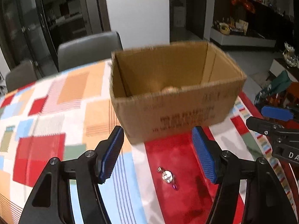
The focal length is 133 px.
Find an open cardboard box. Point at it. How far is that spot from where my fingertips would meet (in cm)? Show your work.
Where the fingertips would meet: pixel (157, 128), depth ~ 13.1 cm
Open cardboard box: pixel (177, 98), depth ~ 18.7 cm
Forward = object depth - fingertip depth = 18.7 - 13.1 = 5.6 cm
Right of the fingertips ~ 2.7 cm
Down from the fingertips ~ -2.8 cm
Total distance = sqrt(forward**2 + right**2 + down**2) = sqrt(5.6**2 + 2.7**2 + (-2.8)**2) = 6.8 cm
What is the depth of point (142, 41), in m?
1.306
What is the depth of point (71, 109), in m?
0.355
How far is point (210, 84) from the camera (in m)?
0.185
